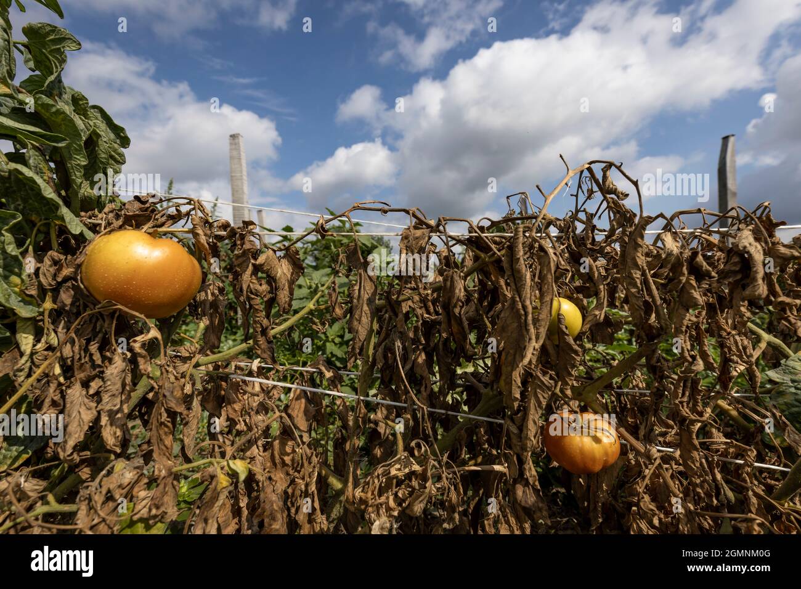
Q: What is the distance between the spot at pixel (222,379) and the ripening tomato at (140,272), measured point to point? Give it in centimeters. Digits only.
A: 13.9
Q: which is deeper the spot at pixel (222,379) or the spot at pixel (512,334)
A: spot at pixel (222,379)
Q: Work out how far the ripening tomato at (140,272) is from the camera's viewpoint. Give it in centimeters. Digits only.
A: 38.1
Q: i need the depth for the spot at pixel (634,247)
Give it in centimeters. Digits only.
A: 37.1
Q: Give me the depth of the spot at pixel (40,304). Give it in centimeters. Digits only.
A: 41.7
